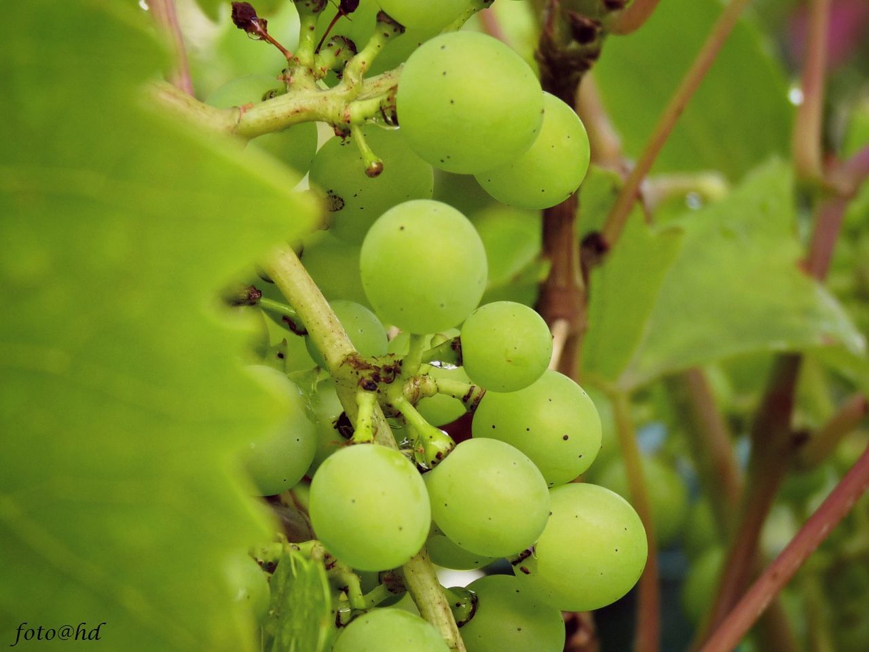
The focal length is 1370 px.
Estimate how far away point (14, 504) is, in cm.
12.3
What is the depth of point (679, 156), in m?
0.27
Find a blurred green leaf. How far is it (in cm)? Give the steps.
Position in the image: (626, 295)
Opposite edges: (596, 375), (650, 229)
Size in pixels = √((650 − 596)² + (375 − 229)²) = 156 px
Actual size ≈ 2.3 cm
Depth = focal length × actual size / size in pixels = 1370 × 2.3 / 156 = 20.2 cm
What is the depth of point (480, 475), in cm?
13.1
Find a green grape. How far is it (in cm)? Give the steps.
Position in the image: (468, 102)
Opposite edges: (402, 73), (535, 132)
Size in pixels = √((535 − 402)² + (132 − 73)²) = 145 px
Actual size ≈ 1.4 cm
Depth = focal length × actual size / size in pixels = 1370 × 1.4 / 145 = 13.2 cm
